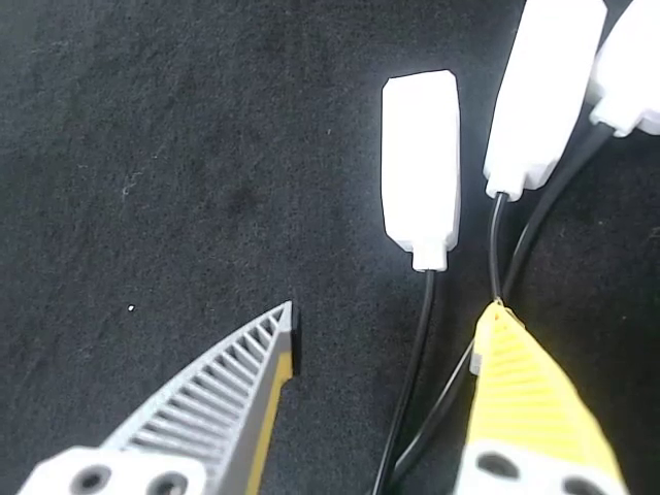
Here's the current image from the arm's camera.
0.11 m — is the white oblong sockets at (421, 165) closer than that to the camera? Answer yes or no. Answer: No
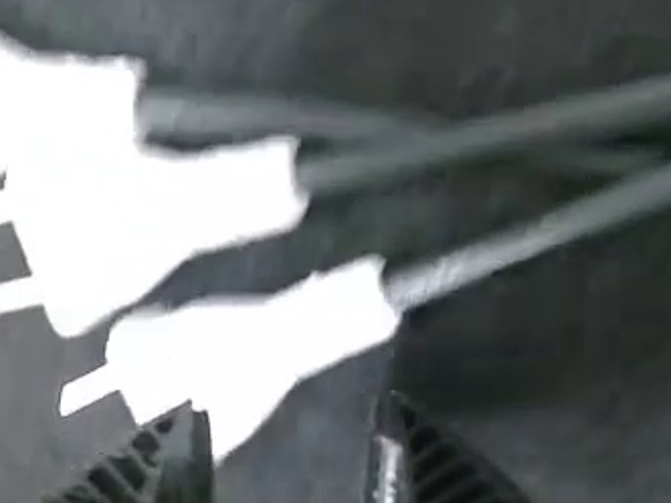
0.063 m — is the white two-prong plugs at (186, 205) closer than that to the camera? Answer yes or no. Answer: No
